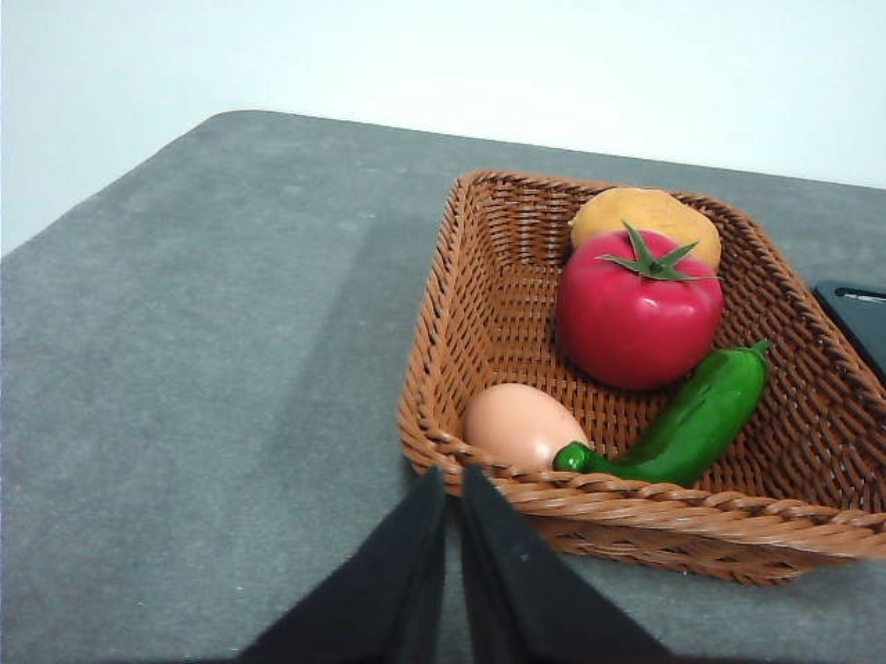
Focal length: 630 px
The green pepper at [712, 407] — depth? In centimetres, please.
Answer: 27.5 cm
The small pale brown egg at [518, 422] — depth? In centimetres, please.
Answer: 24.3 cm
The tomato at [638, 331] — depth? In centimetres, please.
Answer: 28.6 cm
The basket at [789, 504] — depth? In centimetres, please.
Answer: 20.1 cm
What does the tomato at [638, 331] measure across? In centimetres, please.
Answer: 7.5 cm
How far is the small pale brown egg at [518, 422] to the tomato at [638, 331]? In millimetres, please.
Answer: 82 mm
